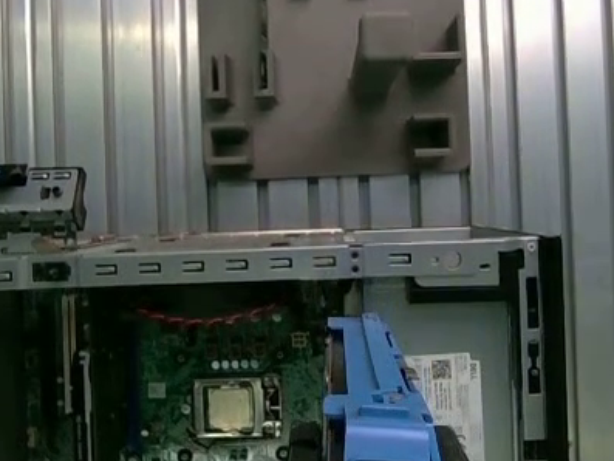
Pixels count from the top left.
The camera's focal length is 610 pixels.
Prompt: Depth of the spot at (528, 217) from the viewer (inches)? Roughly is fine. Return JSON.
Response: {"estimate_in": 19}

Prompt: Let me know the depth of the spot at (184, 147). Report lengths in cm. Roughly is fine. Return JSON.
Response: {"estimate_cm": 48}

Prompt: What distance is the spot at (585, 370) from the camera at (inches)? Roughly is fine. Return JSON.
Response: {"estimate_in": 19}

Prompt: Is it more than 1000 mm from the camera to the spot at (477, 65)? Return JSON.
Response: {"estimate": false}

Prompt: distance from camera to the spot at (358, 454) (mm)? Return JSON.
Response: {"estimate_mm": 118}

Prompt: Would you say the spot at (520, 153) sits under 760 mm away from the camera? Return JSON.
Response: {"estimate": true}

